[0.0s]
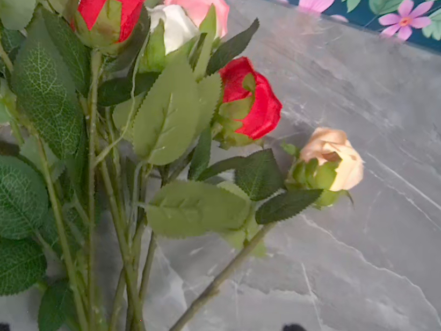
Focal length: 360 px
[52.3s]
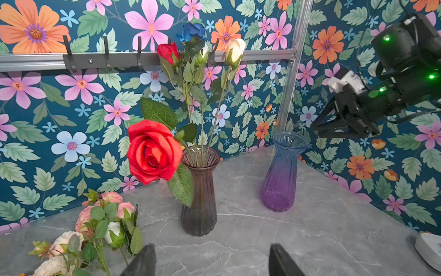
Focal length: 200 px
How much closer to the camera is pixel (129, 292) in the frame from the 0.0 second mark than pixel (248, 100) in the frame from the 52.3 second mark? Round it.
66 cm
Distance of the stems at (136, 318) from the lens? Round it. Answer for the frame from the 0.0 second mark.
roughly 19 cm
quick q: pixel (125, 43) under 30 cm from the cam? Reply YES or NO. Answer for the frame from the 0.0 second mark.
YES
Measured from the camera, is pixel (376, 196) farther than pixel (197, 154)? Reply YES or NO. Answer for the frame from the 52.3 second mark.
YES
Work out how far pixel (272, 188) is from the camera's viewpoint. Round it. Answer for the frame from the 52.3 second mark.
roughly 62 cm
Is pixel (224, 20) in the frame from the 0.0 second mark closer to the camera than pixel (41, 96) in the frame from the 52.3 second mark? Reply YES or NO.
YES
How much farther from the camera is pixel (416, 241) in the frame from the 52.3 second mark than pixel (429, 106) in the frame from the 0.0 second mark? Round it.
10 cm
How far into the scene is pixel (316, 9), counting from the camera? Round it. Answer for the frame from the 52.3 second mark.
roughly 77 cm
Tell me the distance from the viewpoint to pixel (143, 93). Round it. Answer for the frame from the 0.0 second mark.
roughly 23 cm
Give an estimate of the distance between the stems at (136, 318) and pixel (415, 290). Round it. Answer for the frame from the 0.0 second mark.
roughly 23 cm
